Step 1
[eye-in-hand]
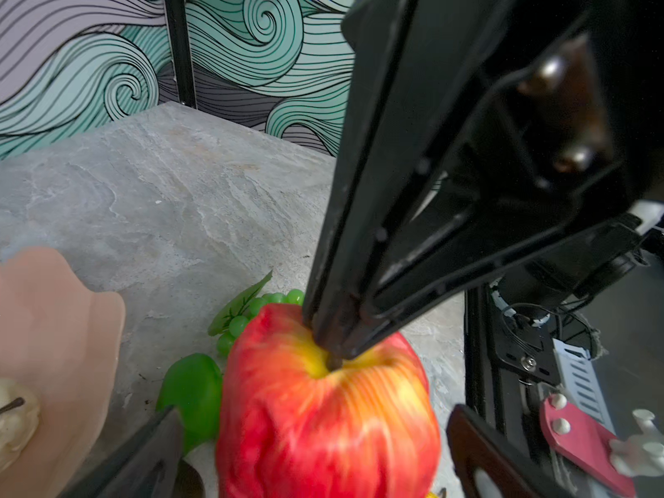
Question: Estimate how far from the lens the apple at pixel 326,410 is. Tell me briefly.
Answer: Approximately 6.3 cm.

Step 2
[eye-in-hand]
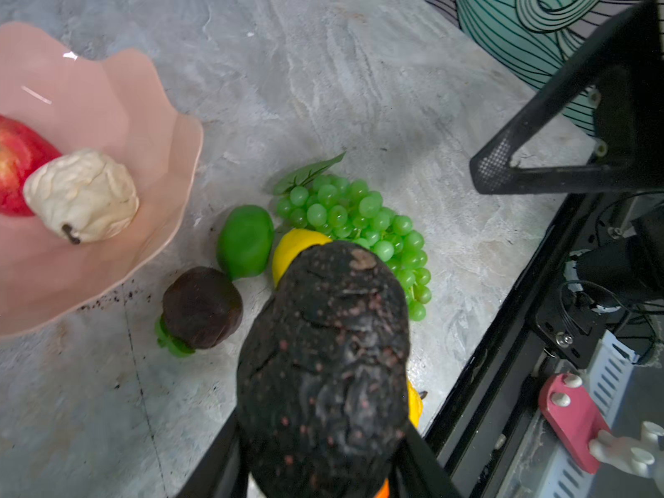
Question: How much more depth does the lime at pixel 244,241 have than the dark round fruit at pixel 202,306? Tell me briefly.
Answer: By about 3.5 cm.

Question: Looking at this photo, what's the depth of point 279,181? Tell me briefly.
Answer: Roughly 31.3 cm from the viewpoint.

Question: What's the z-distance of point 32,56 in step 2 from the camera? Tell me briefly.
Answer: Its depth is about 23.4 cm.

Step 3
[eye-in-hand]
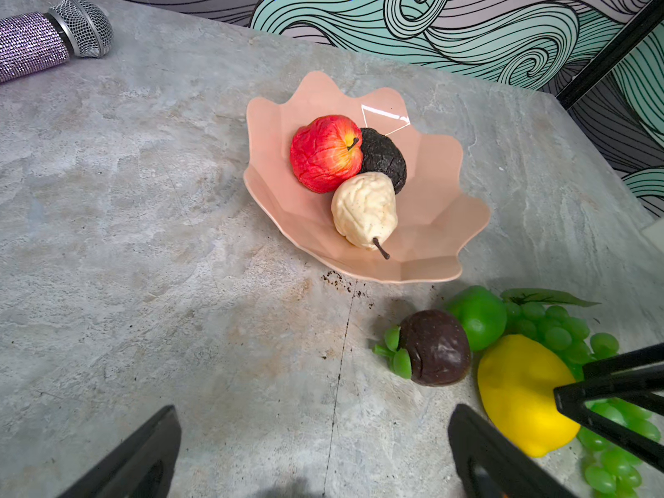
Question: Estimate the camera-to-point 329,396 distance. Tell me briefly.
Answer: 22.5 cm from the camera.

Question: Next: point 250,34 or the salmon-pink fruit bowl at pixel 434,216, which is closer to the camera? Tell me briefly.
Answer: The salmon-pink fruit bowl at pixel 434,216 is nearer.

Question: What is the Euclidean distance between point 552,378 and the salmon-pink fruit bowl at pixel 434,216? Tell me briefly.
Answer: Looks like 16.9 cm.

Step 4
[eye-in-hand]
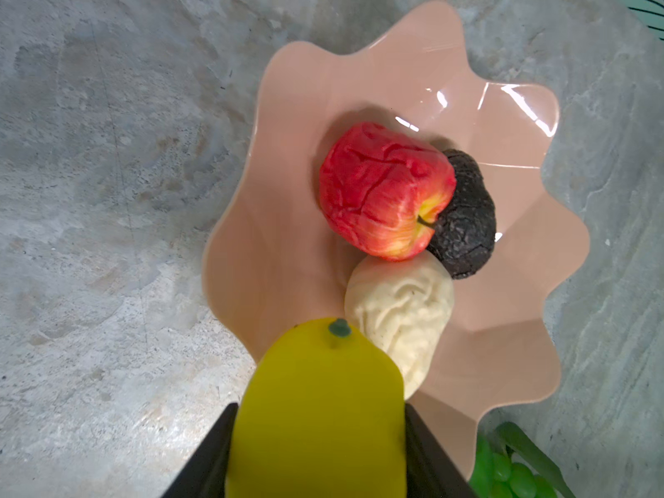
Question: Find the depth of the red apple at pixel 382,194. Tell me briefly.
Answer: Approximately 13.8 cm.

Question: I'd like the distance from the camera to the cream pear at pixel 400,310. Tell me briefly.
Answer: I'd estimate 15.2 cm.

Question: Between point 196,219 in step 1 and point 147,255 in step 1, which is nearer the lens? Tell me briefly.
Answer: Point 147,255 in step 1 is the nearer one.

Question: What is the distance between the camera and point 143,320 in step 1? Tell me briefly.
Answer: Close to 27.4 cm.

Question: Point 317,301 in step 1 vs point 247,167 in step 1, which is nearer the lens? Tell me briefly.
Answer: Going with point 317,301 in step 1.

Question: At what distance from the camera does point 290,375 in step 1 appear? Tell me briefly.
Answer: Point 290,375 in step 1 sits about 6.8 cm away.

